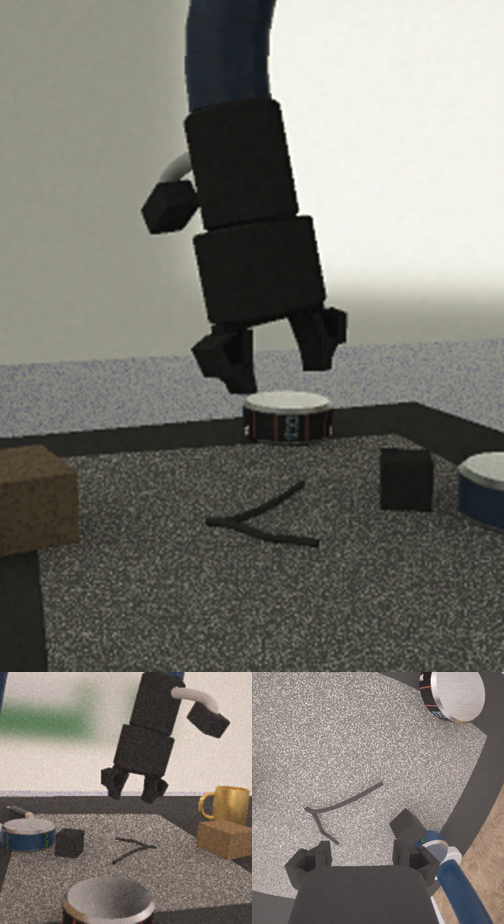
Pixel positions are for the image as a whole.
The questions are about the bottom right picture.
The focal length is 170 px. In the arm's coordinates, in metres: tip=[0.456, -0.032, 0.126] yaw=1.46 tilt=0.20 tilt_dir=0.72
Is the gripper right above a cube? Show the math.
Cube: pixel (407, 827)
Spot straight below the gripper: (351, 802)
Offset right in the image ≈ 0.070 m
Offset up in the image ≈ -0.027 m
Image right, in the arm's axes = (cos(yaw), sin(yaw)) = (cos(1.46), sin(1.46)) = (0.111, 0.994)
Image up, in the arm's axes = (-sin(yaw), cos(yaw)) = (-0.994, 0.111)
Move = offset right × image right + offset up × image up = 0.070 × (0.111, 0.994) + (-0.027) × (-0.994, 0.111) = (0.035, 0.067) m
Target = tip + move = (0.456, -0.032) + (0.035, 0.067) = (0.491, 0.035) m
Distance to move = √(0.035² + 0.067²) = 0.076 m
Lined up (within 0.02 m)? 0.076 ≥ 0.02, so no
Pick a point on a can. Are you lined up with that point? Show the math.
Can: pixel (452, 691)
Spot straight below the gripper: (351, 802)
Offset right in the image ≈ 0.112 m
Offset up in the image ≈ 0.145 m
Image right, in the arm's axes = (cos(yaw), sin(yaw)) = (cos(1.46), sin(1.46)) = (0.111, 0.994)
Image up, in the arm's axes = (-sin(yaw), cos(yaw)) = (-0.994, 0.111)
Move = offset right × image right + offset up × image up = 0.112 × (0.111, 0.994) + 0.145 × (-0.994, 0.111) = (-0.132, 0.127) m
Target = tip + move = (0.456, -0.032) + (-0.132, 0.127) = (0.324, 0.095) m
Distance to move = √((-0.132)² + 0.127²) = 0.183 m
Lined up (within 0.02 m)? 0.183 ≥ 0.02, so no
